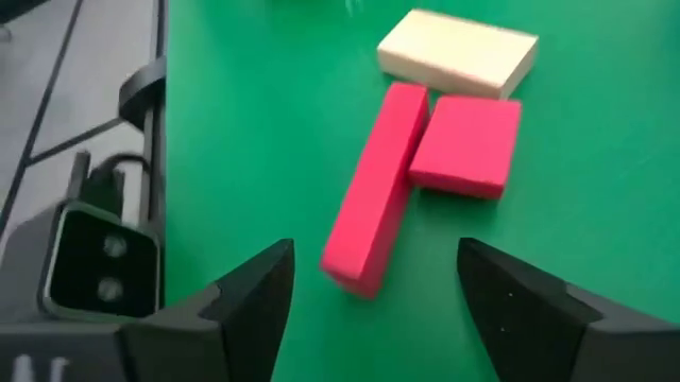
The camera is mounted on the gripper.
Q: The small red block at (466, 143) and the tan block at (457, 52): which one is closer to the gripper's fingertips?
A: the small red block
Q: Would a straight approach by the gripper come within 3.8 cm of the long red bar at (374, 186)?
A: yes
